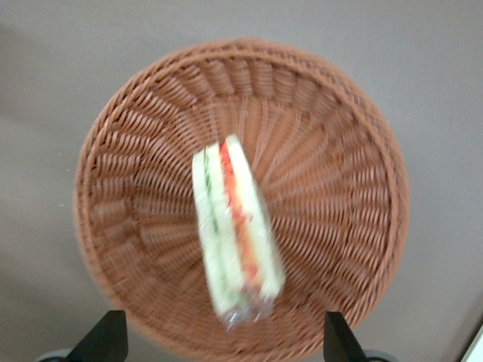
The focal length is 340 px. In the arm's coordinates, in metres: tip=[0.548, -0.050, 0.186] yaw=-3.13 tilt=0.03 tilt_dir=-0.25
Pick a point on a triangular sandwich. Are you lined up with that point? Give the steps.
Triangular sandwich: pixel (232, 231)
Going straight down, the gripper lands at: (237, 269)
Gap right in the picture ~ -0.005 m
Gap up in the picture ~ 0.023 m
Picture right, in the arm's axes = (cos(yaw), sin(yaw)) = (cos(-3.13), sin(-3.13)) = (-1.000, -0.012)
Picture up, in the arm's axes = (-sin(yaw), cos(yaw)) = (0.012, -1.000)
Move = gap right * picture right + gap up * picture up = -0.005 * (-1.000, -0.012) + 0.023 * (0.012, -1.000) = (0.005, -0.023) m
Goal = tip + move = (0.548, -0.050) + (0.005, -0.023) = (0.553, -0.073) m
Distance to move = sqrt(0.005**2 + (-0.023)**2) = 0.024 m
Lined up (within 0.02 m)? 0.024 >= 0.02, so no
